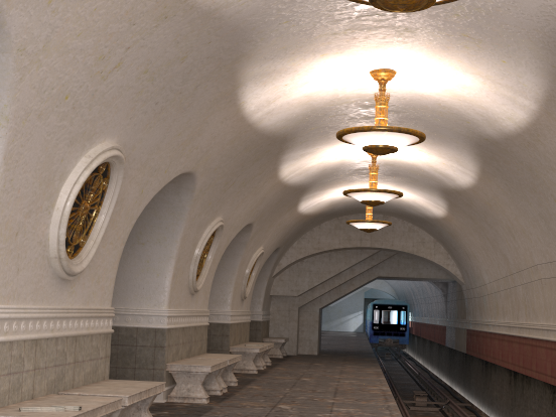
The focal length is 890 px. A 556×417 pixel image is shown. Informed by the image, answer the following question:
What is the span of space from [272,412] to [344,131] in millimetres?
3719

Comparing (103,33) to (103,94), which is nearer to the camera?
(103,33)

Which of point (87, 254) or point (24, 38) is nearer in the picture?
point (24, 38)

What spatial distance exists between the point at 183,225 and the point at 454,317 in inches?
698

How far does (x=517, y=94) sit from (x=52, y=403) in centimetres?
571

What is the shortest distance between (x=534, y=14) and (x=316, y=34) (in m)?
2.12

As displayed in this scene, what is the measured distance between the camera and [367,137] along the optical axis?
978 centimetres

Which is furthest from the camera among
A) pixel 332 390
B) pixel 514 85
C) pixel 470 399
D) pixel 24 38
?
pixel 470 399

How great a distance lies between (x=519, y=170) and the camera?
12.1m

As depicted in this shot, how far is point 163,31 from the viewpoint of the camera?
269 inches

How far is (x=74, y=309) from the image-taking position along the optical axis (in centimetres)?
796

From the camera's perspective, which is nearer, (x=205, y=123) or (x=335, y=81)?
(x=205, y=123)

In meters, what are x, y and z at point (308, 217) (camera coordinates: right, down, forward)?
(0.75, 0.21, 21.72)

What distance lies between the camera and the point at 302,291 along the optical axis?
25.2 metres

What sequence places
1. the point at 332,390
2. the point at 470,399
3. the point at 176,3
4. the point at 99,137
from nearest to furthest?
1. the point at 176,3
2. the point at 99,137
3. the point at 332,390
4. the point at 470,399

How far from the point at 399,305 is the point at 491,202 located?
112ft

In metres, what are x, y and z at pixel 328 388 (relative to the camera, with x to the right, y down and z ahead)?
(0.86, 3.03, 14.95)

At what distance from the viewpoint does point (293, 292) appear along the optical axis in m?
25.2

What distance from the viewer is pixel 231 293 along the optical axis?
17.8 m

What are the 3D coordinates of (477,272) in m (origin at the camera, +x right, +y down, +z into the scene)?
(4.71, 1.51, 20.91)

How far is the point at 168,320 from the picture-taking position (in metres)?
11.9

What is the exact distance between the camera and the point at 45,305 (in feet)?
23.8

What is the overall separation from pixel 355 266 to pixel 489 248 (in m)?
8.15
